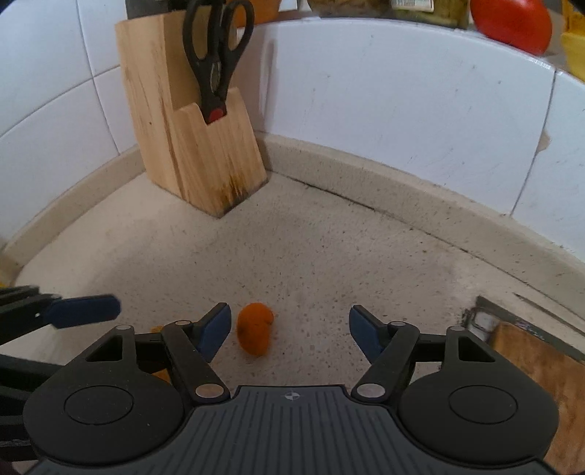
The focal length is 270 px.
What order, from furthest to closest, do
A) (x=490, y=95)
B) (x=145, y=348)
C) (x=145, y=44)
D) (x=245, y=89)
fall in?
(x=245, y=89), (x=145, y=44), (x=490, y=95), (x=145, y=348)

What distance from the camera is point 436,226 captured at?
0.680 feet

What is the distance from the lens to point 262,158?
30.4 centimetres

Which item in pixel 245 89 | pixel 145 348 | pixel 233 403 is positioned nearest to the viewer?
pixel 233 403

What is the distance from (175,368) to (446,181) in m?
0.217

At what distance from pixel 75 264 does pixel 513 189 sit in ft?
1.398

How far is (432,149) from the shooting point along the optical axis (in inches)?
7.23

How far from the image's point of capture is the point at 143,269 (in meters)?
0.226

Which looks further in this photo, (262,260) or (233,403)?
(262,260)

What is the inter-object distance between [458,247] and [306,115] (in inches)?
7.37

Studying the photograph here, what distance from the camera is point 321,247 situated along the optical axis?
22.7 cm

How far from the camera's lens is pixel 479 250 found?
18.8 cm

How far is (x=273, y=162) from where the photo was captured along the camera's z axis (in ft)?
0.977

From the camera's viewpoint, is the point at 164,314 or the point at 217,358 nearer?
the point at 217,358

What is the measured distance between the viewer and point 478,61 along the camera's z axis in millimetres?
116

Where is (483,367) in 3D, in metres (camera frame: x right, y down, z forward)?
(0.054, 0.033, 0.059)

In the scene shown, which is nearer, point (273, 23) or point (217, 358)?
point (217, 358)

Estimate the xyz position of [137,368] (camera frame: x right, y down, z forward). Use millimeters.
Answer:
(-42, 31, 60)

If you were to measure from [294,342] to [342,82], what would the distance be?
0.677 ft

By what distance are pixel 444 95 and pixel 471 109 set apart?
0.022 meters

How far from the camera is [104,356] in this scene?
6.8cm

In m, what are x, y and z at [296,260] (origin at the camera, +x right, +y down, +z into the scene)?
(0.001, 0.007, 0.220)

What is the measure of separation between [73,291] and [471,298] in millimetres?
365
